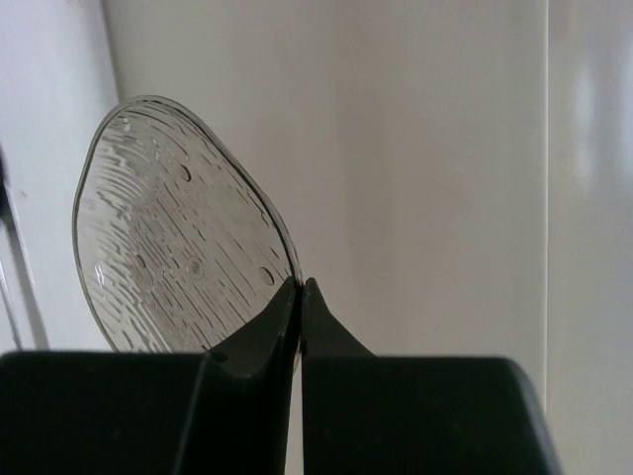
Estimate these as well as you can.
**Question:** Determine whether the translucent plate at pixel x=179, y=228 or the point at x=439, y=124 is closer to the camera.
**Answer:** the translucent plate at pixel x=179, y=228

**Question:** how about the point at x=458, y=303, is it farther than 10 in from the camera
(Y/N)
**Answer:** Y

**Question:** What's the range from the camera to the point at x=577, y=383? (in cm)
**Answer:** 45.8 cm

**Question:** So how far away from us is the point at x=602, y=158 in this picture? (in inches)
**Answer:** 15.6 in

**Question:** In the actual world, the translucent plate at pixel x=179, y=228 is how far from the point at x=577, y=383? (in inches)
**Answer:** 19.6 in

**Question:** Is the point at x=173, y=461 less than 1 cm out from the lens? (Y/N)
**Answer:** N

